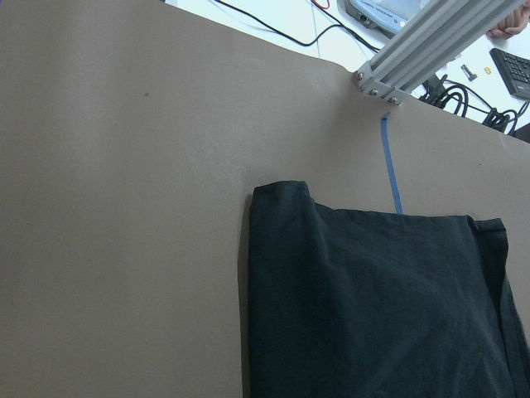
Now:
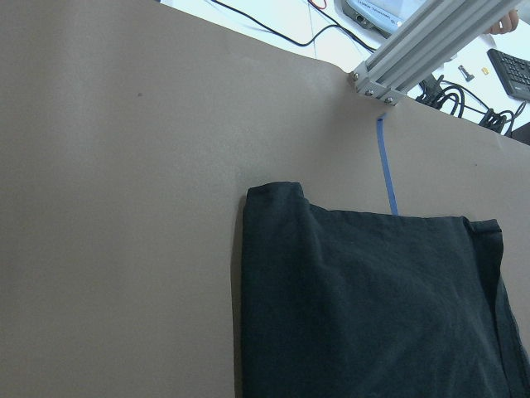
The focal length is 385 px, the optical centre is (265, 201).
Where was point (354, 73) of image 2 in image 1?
[358, 73]
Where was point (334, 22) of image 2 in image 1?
[337, 22]
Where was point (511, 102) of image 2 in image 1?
[514, 101]
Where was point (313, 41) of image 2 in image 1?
[316, 41]
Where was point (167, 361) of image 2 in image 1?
[175, 359]
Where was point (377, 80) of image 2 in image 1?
[381, 80]
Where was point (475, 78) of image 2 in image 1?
[478, 77]
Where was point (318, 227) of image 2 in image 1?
[324, 226]
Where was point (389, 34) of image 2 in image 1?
[393, 34]
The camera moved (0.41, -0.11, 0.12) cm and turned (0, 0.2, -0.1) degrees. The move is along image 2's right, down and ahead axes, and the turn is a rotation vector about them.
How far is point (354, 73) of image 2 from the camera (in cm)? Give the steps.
Same point in image 1: (358, 73)
Lens distortion: small
With the camera's turn undone = (358, 73) rotated by (0, -0.2, 0.1) degrees = (357, 73)
Parallax in x = 357 − 354 = 3 px, too small to triangulate
Depth by eye ≈ 46.6 cm
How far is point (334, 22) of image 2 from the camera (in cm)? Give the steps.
Same point in image 1: (337, 22)
Lens distortion: small
With the camera's turn undone = (337, 22) rotated by (0, -0.2, 0.1) degrees = (336, 22)
Parallax in x = 336 − 334 = 2 px, too small to triangulate
Depth by eye ≈ 70.6 cm
